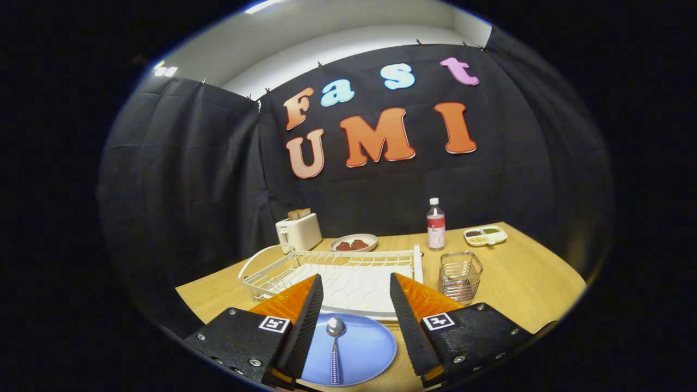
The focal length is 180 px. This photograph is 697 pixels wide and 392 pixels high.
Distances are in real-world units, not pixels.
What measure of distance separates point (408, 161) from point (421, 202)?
224 mm

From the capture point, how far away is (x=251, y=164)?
3.460 ft

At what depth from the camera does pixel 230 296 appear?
0.35 metres

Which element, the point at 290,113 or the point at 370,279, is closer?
the point at 370,279

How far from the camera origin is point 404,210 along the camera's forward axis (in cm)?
81.8

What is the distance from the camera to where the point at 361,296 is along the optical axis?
0.34 metres

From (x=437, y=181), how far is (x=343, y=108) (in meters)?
0.67

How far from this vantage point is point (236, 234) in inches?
36.46

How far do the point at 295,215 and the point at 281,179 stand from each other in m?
0.48

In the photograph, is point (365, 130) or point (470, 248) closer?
point (470, 248)

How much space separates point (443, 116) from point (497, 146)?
0.31 m

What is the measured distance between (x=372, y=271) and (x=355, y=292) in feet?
0.34

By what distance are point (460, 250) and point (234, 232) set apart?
3.824 feet

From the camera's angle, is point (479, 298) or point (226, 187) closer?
point (479, 298)

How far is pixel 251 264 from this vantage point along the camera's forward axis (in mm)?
656

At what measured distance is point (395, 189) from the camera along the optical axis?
2.698 feet

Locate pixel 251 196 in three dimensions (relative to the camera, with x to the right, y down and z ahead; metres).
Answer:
(-0.686, -0.052, 1.052)

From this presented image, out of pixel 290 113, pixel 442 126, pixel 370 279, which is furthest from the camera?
pixel 290 113

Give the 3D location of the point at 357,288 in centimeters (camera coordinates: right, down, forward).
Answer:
(0.8, 23.4, 37.9)

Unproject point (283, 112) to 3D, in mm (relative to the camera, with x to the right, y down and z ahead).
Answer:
(-485, -718, 1015)

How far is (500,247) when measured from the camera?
392mm

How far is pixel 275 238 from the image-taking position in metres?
1.14

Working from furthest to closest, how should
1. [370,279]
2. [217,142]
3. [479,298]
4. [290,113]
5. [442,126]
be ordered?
[290,113] > [217,142] > [442,126] > [370,279] > [479,298]
